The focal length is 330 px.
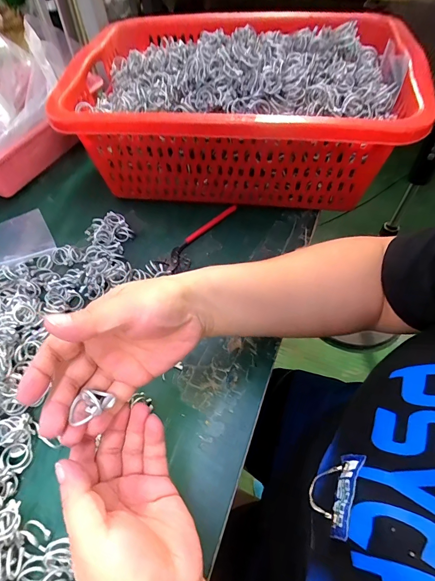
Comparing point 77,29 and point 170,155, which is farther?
point 77,29

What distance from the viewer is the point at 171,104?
40.6cm

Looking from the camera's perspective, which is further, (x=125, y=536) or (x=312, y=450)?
(x=312, y=450)

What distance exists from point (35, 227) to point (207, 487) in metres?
0.436

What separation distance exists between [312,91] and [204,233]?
0.210 m

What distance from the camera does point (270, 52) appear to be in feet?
1.325

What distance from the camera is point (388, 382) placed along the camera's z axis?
0.783ft

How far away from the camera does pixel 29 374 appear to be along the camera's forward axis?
210 millimetres

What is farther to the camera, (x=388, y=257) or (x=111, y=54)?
(x=111, y=54)

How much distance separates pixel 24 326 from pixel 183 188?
27.9cm

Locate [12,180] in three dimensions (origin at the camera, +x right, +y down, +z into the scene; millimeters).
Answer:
(-329, -175, 523)

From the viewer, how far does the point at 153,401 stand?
337 mm

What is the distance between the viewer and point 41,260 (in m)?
0.448

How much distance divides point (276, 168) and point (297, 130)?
7.2cm

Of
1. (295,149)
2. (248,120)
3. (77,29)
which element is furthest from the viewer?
(77,29)

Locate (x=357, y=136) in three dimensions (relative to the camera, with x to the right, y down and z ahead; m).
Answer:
(0.147, -0.160, 0.354)

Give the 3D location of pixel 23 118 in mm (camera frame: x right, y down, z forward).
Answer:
(-270, -237, 458)

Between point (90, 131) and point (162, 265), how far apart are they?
7.05 inches

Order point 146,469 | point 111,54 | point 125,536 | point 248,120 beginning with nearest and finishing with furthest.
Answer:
point 125,536, point 146,469, point 248,120, point 111,54

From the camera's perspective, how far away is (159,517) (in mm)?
210

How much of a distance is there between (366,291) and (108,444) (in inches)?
9.85

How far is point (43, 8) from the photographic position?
0.562m

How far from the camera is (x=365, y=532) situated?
0.184m
